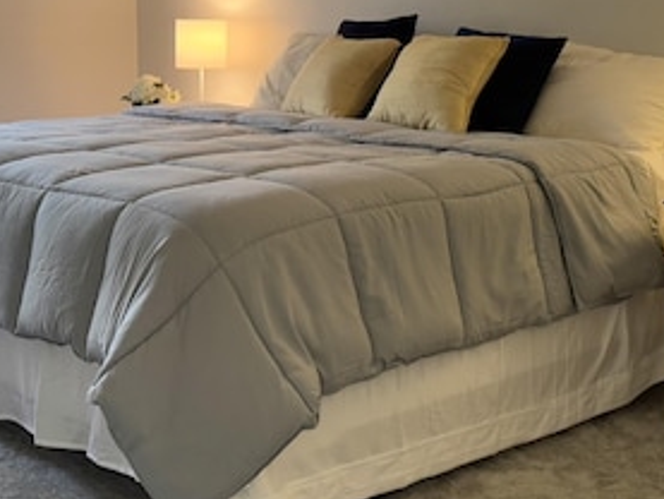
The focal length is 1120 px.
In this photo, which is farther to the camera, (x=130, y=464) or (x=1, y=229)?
(x=1, y=229)

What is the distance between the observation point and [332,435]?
2.48 meters

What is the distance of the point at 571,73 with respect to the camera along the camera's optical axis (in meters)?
3.59

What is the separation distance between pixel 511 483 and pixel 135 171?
1164 millimetres

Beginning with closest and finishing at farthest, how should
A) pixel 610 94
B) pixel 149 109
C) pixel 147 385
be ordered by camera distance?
pixel 147 385, pixel 610 94, pixel 149 109

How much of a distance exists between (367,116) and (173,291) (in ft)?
5.89

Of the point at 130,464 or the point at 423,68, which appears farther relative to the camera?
the point at 423,68

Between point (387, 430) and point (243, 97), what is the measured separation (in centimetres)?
290

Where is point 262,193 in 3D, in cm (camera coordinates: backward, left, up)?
(-245, 15, 12)

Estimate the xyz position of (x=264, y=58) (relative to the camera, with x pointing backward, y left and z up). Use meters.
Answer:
(-5.07, 0.31, 0.87)

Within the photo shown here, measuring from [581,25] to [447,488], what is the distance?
6.02 feet

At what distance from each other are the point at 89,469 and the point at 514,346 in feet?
3.57

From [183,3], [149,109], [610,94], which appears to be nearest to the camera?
[610,94]

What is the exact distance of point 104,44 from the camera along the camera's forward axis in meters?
5.68

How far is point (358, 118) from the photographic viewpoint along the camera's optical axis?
390cm

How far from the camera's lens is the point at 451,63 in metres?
3.64

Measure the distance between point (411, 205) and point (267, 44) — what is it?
2611mm

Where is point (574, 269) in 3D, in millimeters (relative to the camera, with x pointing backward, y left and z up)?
(-2935, -616, -47)

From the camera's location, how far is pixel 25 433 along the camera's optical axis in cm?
301

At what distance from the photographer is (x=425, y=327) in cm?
257

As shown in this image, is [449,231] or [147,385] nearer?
[147,385]

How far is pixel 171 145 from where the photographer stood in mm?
3177

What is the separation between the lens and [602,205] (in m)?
3.03
